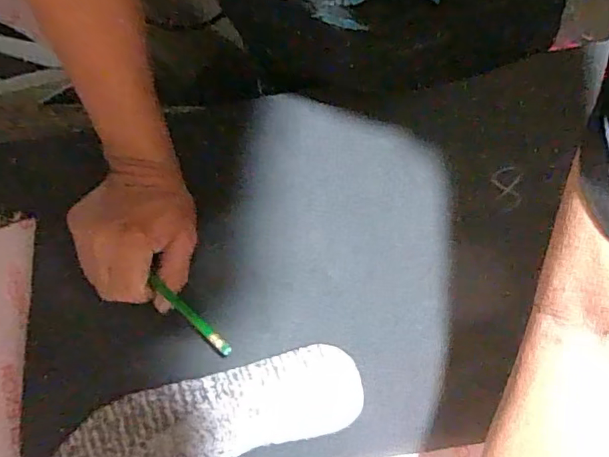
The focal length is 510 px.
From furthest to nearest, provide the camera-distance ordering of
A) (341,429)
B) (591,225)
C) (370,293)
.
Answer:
(370,293)
(341,429)
(591,225)

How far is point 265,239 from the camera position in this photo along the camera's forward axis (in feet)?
1.48

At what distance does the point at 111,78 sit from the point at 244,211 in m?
0.14

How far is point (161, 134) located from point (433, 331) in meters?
0.27

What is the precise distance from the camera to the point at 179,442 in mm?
389

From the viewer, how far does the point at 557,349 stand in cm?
20.9

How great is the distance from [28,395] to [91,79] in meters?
0.25

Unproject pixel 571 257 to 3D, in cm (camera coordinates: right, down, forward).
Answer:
(11.3, 1.2, 20.1)

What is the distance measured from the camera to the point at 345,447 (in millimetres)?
372

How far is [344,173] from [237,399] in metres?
0.22

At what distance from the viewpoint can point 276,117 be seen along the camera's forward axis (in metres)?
0.49

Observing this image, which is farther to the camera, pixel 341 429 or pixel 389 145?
pixel 389 145

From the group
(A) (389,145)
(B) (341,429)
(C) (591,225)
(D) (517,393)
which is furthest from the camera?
(A) (389,145)

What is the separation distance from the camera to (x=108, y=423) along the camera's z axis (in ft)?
1.32

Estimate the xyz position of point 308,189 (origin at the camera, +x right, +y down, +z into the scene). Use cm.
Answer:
(0.6, -3.4, 46.8)

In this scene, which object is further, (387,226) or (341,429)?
(387,226)

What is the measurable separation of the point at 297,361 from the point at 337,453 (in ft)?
0.25

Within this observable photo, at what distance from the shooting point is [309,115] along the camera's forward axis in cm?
49.4

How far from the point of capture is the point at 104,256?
412mm

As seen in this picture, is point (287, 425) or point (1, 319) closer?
point (287, 425)

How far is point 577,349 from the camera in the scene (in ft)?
0.66

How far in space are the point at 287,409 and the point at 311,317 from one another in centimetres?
7.5

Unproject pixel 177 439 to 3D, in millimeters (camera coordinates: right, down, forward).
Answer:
(-95, 161, 390)
